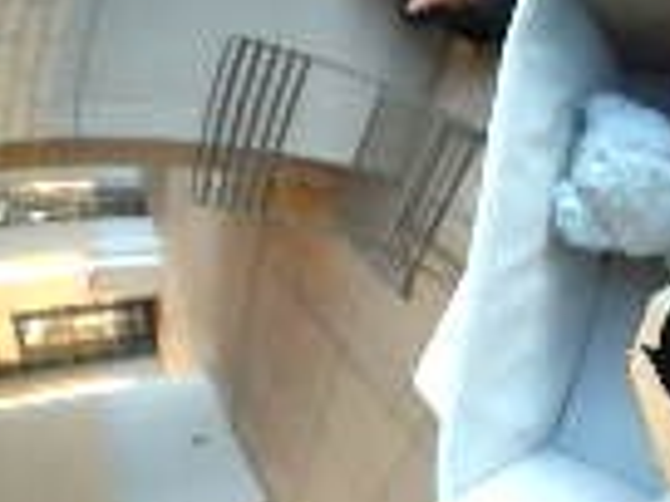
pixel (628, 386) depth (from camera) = 0.212 m
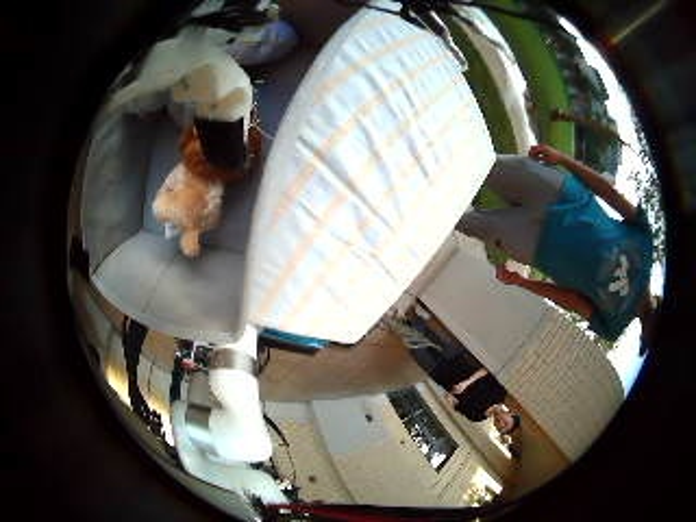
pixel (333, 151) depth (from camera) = 0.221 m
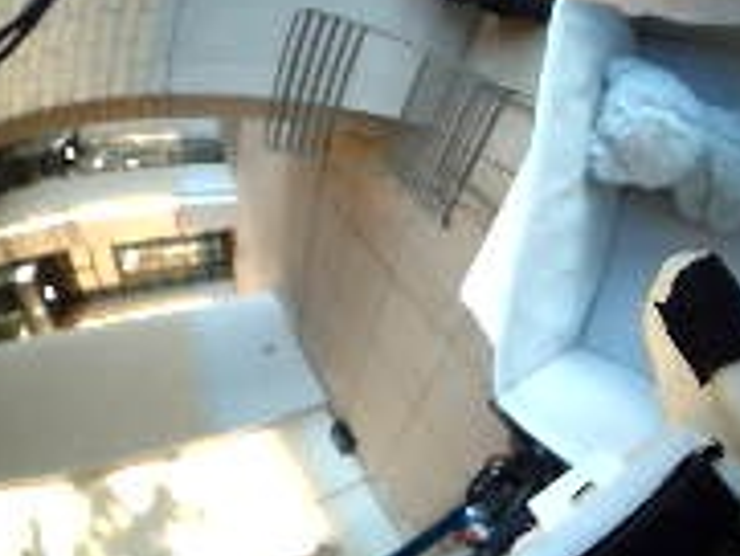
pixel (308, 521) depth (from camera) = 2.325 m
